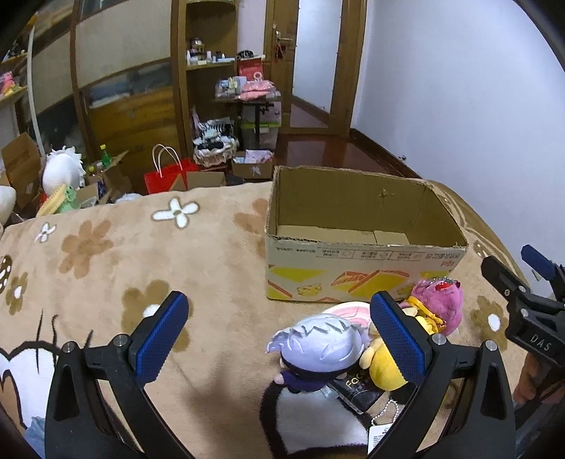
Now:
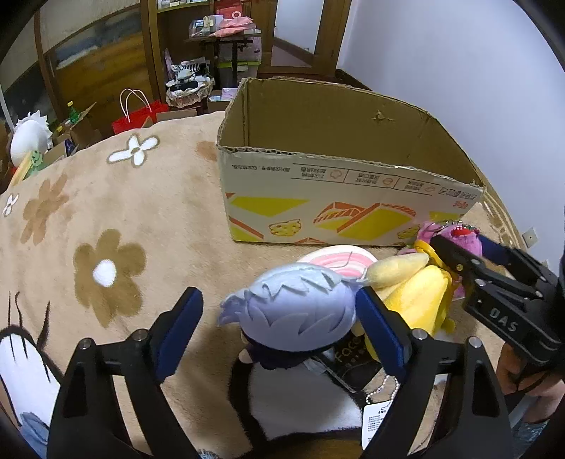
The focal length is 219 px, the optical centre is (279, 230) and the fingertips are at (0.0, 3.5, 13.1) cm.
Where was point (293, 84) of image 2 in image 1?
[315, 173]
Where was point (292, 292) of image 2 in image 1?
[319, 330]
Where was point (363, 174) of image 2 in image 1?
[365, 252]
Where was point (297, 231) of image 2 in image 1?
[318, 292]
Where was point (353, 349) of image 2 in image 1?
[360, 379]
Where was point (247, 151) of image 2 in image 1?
[287, 239]
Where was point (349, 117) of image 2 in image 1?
[360, 196]
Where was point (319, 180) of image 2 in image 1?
[335, 258]
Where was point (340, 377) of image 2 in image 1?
[349, 401]
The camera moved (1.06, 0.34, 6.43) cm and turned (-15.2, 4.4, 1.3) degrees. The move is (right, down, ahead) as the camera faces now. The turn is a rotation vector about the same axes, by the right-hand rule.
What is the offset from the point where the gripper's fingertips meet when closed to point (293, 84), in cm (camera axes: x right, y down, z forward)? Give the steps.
Match in image 1: (315, 173)
Lens distortion: too large to triangulate
Depth by eye ≈ 19.8 cm
Right of the camera ≈ 1.5 cm
Down from the camera ≈ -15.8 cm
Offset = (right, down, depth) - fingertips = (1.5, -15.8, 19.8) - (0.0, 3.5, 13.1) = (1.5, -19.3, 6.7) cm
Would the fingertips close on that exact spot? no
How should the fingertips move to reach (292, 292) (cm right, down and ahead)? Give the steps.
Match in image 1: (319, 330)
Lens distortion: too large to triangulate
Depth by eye ≈ 9.3 cm
Right of the camera = (x - centre x) · depth / focal length = (292 - 279) · 9.3 / 219 = 0.6 cm
Down from the camera = (y - centre y) · depth / focal length = (292 - 230) · 9.3 / 219 = 2.6 cm
Offset = (right, down, depth) - fingertips = (0.6, 2.6, 9.3) - (0.0, 3.5, 13.1) = (0.6, -0.9, -3.8) cm
Would the fingertips close on that exact spot? maybe
